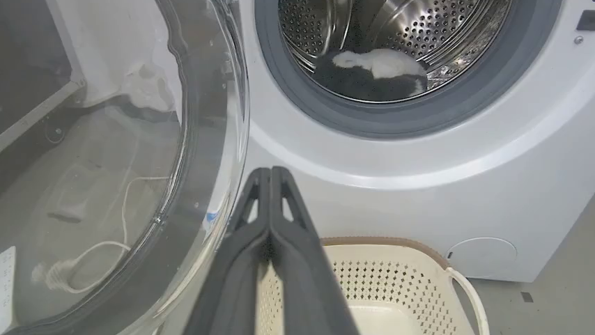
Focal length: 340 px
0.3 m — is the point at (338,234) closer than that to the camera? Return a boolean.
false
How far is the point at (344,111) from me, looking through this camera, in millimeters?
500 mm
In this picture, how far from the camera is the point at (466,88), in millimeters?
465 mm
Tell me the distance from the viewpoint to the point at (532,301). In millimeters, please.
640 mm
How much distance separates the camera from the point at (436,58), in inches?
23.1 in
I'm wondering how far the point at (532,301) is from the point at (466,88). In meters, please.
0.440 m
